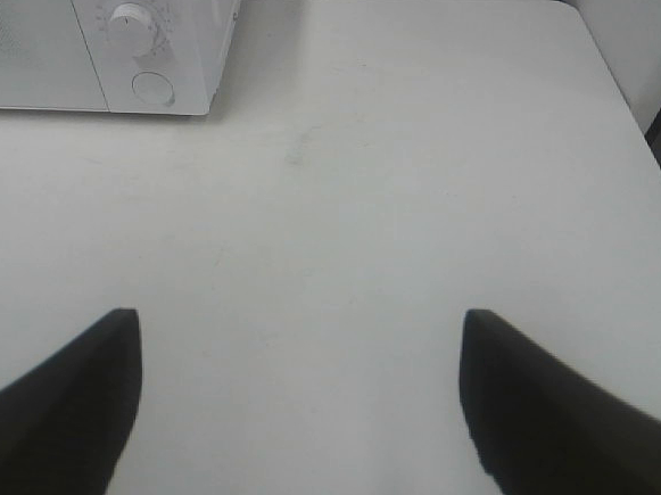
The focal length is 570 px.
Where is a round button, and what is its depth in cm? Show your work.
Pixel: (151, 88)
Edges: (133, 88), (172, 88)
Span in the image = 172 - 133 = 39 px
Real span ≈ 3.5 cm
Distance from the camera = focal length · real span / span in the image = 570 · 3.5 / 39 = 51.2 cm
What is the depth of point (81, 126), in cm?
54.5
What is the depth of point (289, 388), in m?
0.369
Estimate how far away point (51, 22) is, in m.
0.466
